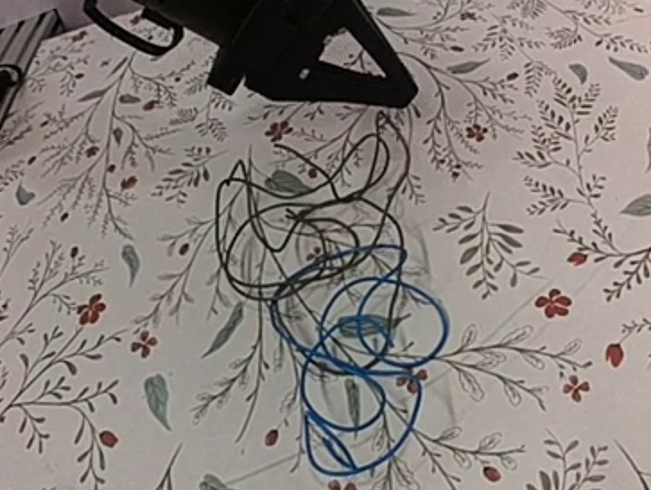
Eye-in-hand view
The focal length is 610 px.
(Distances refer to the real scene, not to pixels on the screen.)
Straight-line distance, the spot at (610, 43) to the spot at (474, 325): 26.2 cm.
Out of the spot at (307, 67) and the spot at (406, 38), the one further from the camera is the spot at (406, 38).
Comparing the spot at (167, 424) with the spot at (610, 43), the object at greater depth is the spot at (610, 43).
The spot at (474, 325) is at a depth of 28.3 cm.
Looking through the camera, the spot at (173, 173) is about 38.9 cm away.
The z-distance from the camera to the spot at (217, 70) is 27.3 cm.
